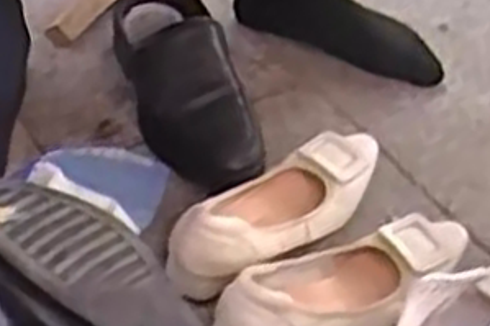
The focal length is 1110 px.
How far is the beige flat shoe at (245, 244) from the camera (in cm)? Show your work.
Edges: (166, 272), (378, 152)
Actual size across the line of sight ≈ 21.3 cm
Apparent size = √((378 - 166)² + (272 - 152)²) = 244 px
Depth = focal length × actual size / apparent size = 1110 × 21.3 / 244 = 96.9 cm
